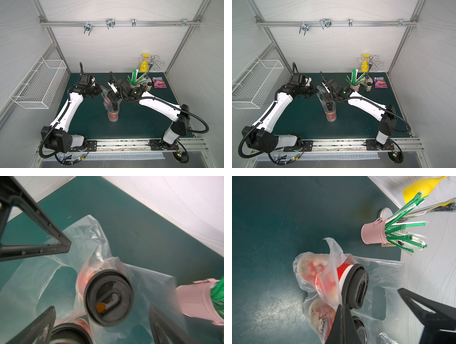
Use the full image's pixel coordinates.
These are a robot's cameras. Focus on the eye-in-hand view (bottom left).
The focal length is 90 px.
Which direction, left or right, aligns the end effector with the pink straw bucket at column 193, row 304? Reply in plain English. The lateral correction needed for the pink straw bucket at column 193, row 304 is to the right.
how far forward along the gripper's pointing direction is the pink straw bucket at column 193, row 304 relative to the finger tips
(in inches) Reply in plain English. For the fingertips to be even with the pink straw bucket at column 193, row 304, the arm must advance 5.0in.
